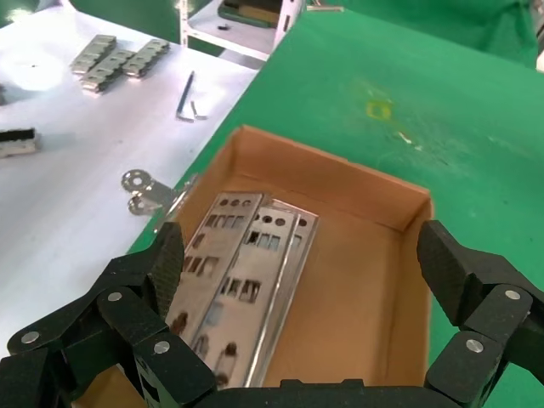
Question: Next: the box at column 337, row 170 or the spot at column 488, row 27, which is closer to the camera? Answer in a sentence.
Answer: Between the box at column 337, row 170 and the spot at column 488, row 27, the one closer to the camera is the box at column 337, row 170.

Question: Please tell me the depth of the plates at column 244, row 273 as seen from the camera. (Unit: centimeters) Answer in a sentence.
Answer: The range from the camera to the plates at column 244, row 273 is 27.7 cm.

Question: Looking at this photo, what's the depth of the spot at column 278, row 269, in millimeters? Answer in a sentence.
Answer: In camera coordinates, the spot at column 278, row 269 has a depth of 283 mm.

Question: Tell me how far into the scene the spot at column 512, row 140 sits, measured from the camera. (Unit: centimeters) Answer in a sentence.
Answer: The spot at column 512, row 140 has a depth from the camera of 45.6 cm.

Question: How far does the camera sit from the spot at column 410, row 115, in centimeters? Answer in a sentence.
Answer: In camera coordinates, the spot at column 410, row 115 has a depth of 46.2 cm.

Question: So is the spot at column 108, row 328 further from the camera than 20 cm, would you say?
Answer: No

